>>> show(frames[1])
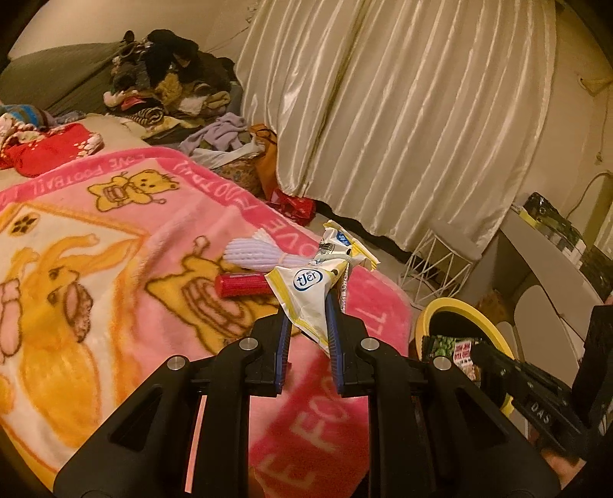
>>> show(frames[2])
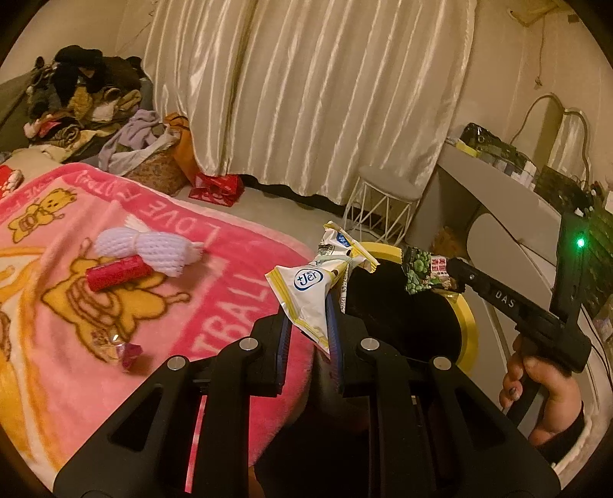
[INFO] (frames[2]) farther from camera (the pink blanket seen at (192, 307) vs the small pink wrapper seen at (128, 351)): the pink blanket
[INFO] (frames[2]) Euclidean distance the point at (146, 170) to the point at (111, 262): 4.0 feet
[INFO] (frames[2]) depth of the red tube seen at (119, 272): 0.7 feet
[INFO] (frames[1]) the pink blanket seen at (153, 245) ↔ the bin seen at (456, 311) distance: 1.8 feet
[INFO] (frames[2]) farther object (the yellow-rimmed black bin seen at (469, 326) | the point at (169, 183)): the point at (169, 183)
